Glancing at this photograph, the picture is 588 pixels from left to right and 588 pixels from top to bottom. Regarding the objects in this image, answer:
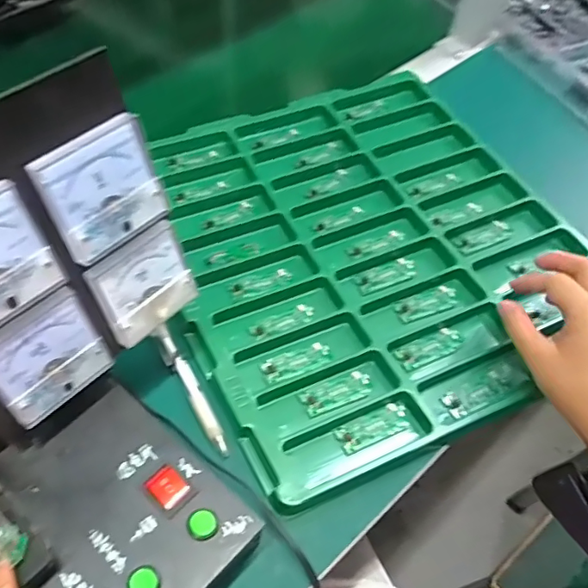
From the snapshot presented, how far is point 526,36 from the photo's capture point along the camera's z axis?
0.769m

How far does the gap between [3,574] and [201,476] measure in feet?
0.390

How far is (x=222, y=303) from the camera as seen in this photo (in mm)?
455

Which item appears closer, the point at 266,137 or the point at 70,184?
the point at 70,184

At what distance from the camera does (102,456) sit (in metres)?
0.307

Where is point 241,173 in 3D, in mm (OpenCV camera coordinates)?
(-58, -118, 568)

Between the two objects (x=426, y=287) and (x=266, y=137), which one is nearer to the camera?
(x=426, y=287)

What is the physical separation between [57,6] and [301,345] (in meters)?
0.611

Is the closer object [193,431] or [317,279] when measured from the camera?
[193,431]

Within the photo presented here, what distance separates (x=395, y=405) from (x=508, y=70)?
540mm

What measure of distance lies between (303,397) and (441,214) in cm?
24.8

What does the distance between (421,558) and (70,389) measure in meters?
0.996

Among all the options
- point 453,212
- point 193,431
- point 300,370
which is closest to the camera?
point 193,431

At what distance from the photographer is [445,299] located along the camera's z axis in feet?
1.574

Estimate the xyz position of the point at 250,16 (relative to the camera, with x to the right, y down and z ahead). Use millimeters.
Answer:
(-97, -549, 1183)

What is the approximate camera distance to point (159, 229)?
32.9 centimetres

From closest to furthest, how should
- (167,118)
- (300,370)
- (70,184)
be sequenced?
(70,184), (300,370), (167,118)

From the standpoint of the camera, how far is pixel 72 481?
0.296 meters

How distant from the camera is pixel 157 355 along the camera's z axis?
0.412 metres

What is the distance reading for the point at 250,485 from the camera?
354 millimetres

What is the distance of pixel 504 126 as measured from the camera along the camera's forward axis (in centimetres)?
80.3

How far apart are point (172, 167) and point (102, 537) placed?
38.3 centimetres

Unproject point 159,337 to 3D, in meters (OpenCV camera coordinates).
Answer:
(-0.111, 0.037, 0.422)
